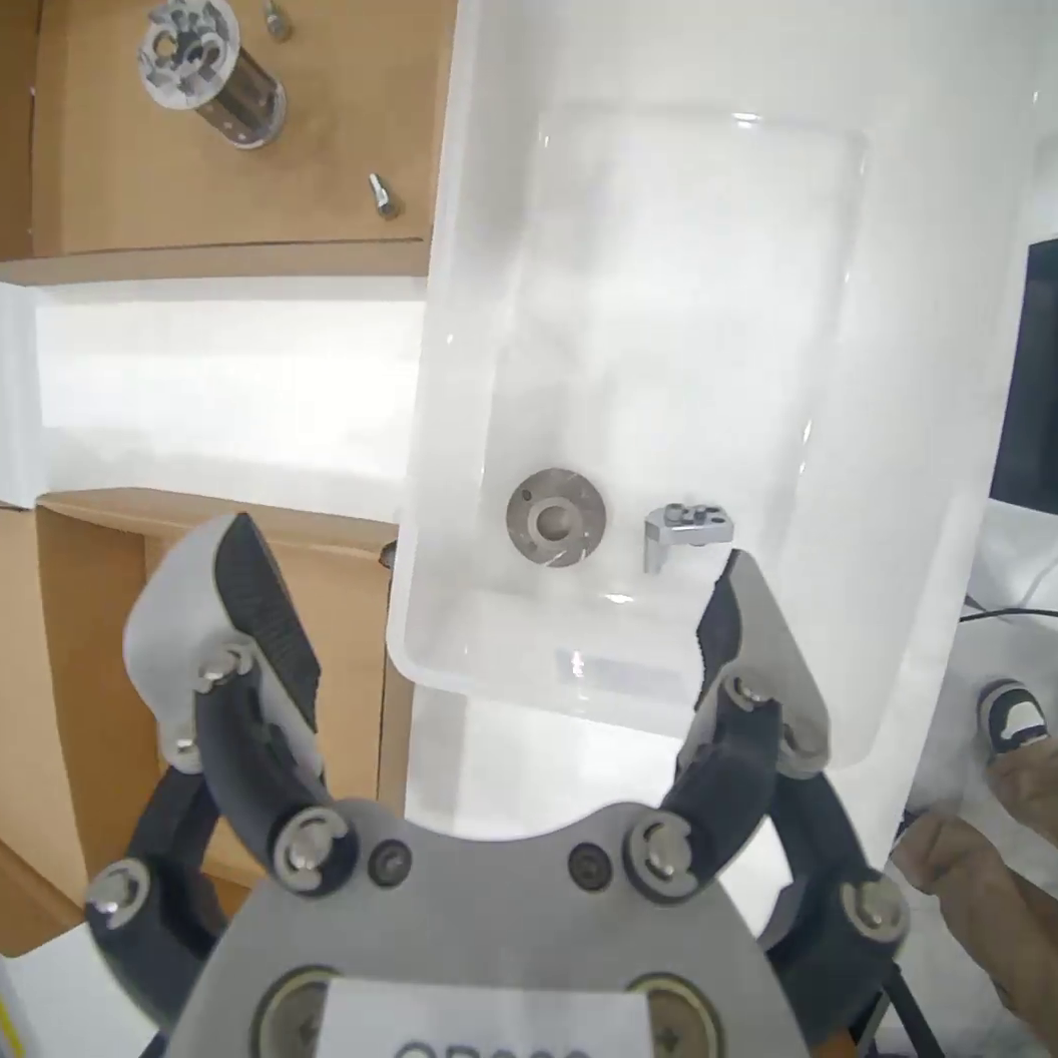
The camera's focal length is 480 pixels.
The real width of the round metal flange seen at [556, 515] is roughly 2.1 inches.
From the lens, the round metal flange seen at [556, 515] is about 10.5 inches away.
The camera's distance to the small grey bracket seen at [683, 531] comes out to 9.4 inches.
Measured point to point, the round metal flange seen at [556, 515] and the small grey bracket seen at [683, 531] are 2.6 inches apart.
